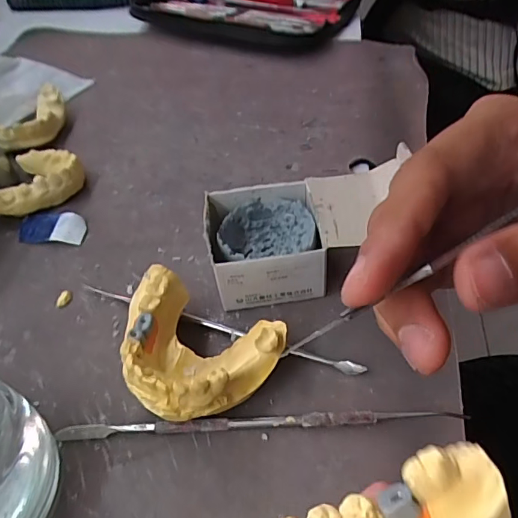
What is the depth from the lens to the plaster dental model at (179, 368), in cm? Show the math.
Edge pixels: (129, 303), (274, 370)
True size across the view: about 7.0 cm
Size in the image = sqrt((274 - 129)^2 + (370 - 303)^2) = 160 px
Focal length: about 470 px
Depth = focal length * true size / size in the image = 470 * 7.0 / 160 = 20.6 cm
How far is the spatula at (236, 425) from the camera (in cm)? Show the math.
Edge pixels: (56, 433), (463, 414)
True size across the view: about 17.5 cm
Size in the image = sqrt((463 - 56)^2 + (433 - 414)^2) = 407 px
Depth = focal length * true size / size in the image = 470 * 17.5 / 407 = 20.2 cm
